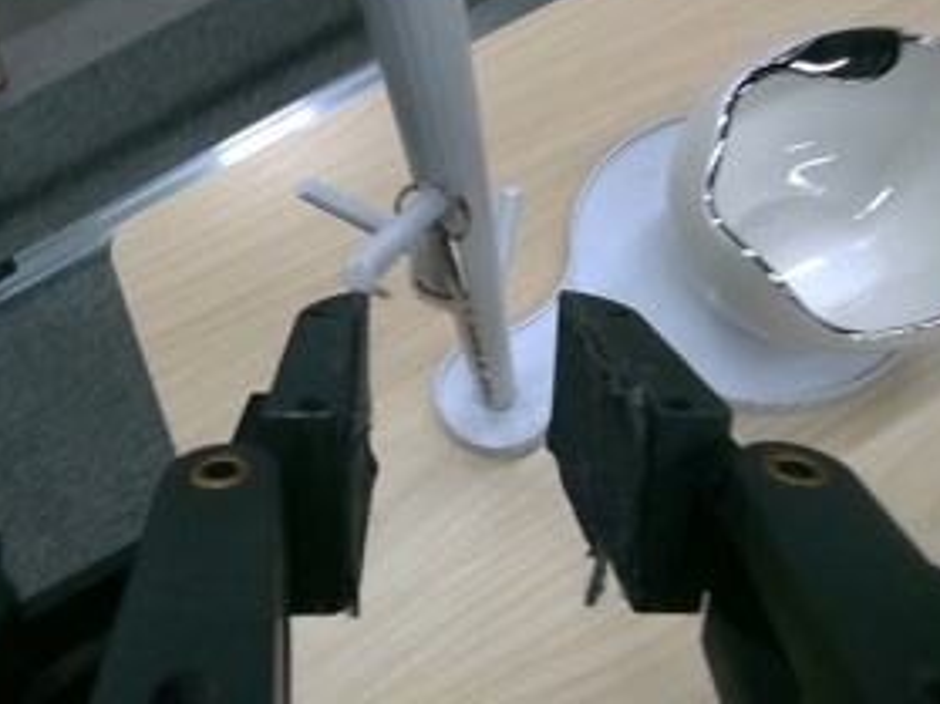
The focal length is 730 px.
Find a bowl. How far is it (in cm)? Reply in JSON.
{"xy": [864, 176], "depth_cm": 33.0}
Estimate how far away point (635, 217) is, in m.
0.373
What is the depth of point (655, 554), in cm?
7.6
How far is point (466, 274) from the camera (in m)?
0.224
